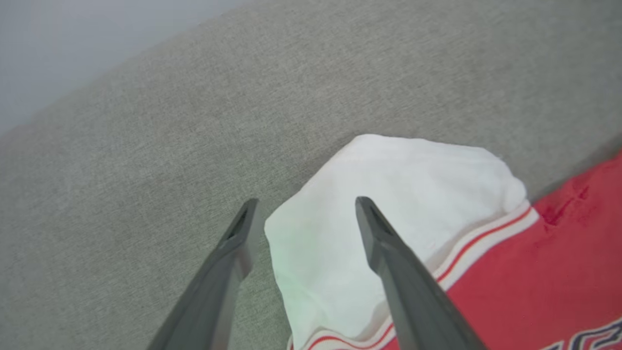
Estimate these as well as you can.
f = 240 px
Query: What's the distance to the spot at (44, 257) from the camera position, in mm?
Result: ~161mm
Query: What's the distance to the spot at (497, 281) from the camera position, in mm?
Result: ~141mm
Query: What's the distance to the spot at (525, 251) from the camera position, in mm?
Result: ~142mm
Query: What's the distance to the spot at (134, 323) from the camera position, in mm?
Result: ~151mm
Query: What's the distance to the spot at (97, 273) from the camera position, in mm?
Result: ~157mm
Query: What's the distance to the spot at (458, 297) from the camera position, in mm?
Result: ~141mm
